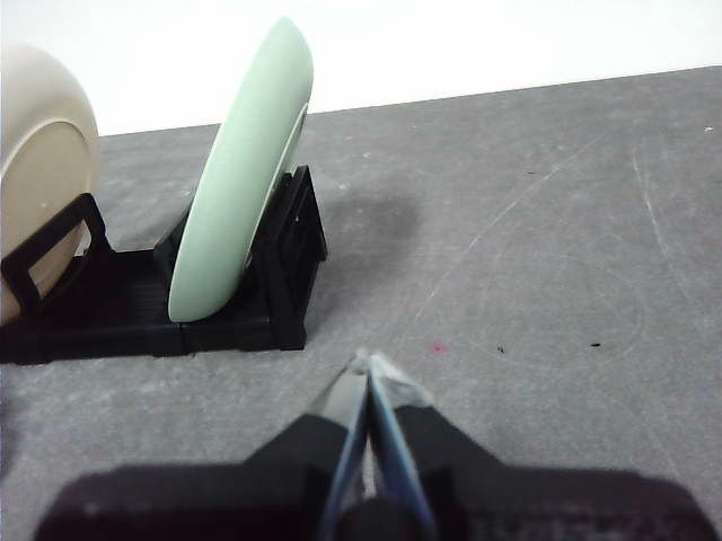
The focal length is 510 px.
1. Estimate the physical length of the sage-green plate located at (252, 152) from the picture.
A) 9 centimetres B) 33 centimetres C) 17 centimetres D) 65 centimetres
C
2. Please report the distance between the lens and the sage-green plate located at (252, 152).
A) 88 centimetres B) 170 centimetres C) 24 centimetres D) 46 centimetres
C
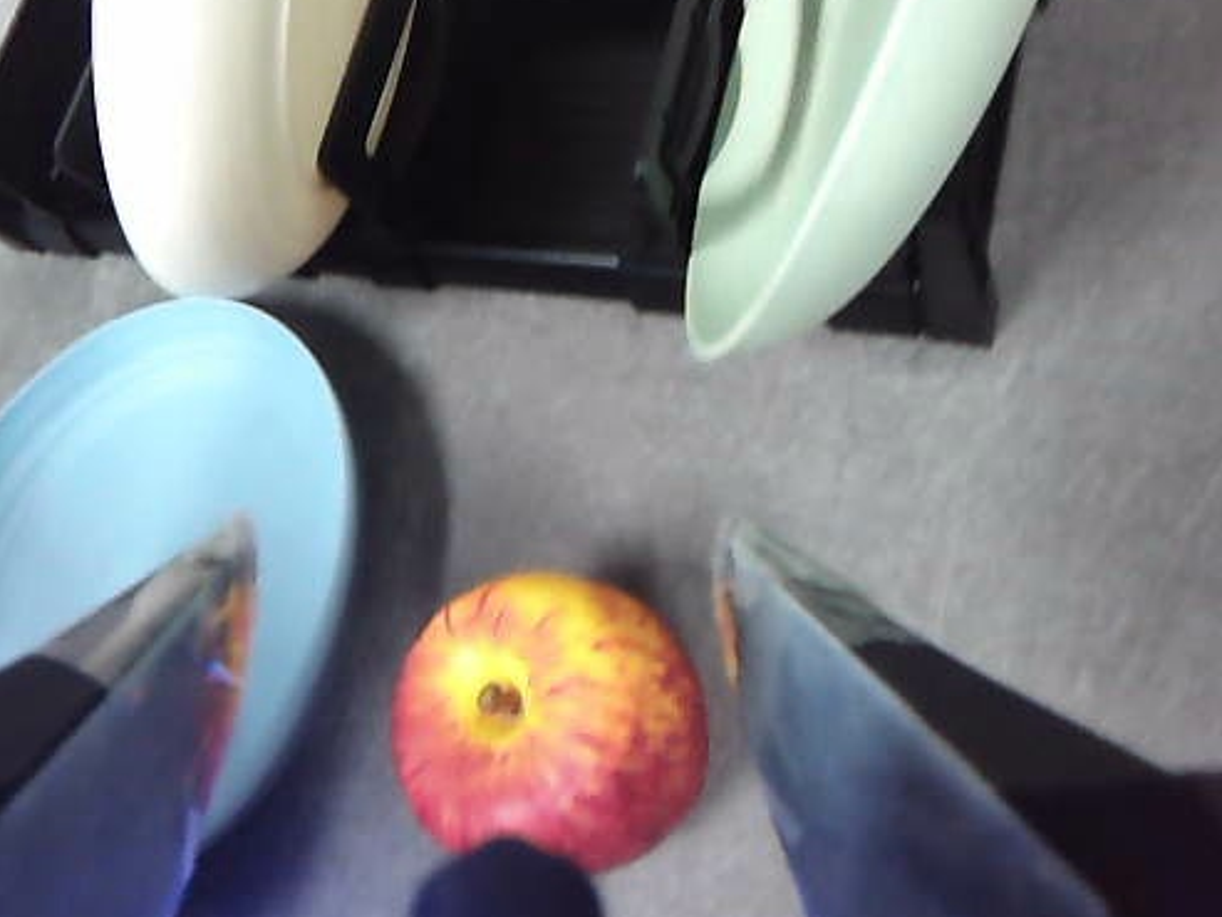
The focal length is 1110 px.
3. Please report the distance between the lens and the apple.
A) 52 centimetres B) 25 centimetres C) 12 centimetres
B
